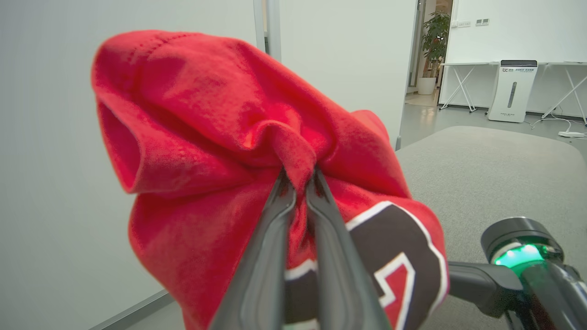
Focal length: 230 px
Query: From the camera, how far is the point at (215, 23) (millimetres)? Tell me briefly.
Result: Maybe 529 mm.
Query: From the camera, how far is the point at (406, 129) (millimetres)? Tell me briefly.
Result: Maybe 2503 mm.
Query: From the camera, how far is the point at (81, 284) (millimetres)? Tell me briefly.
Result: Maybe 468 mm.
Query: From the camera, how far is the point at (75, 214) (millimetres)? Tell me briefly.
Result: Maybe 436 mm.
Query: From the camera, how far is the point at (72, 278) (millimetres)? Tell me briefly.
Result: Maybe 454 mm.
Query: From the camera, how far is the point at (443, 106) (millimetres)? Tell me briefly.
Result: Maybe 3374 mm.
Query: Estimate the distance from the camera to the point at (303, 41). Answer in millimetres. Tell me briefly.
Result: Approximately 707 mm.
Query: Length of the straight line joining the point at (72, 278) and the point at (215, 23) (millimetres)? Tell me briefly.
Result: Looks like 653 mm.
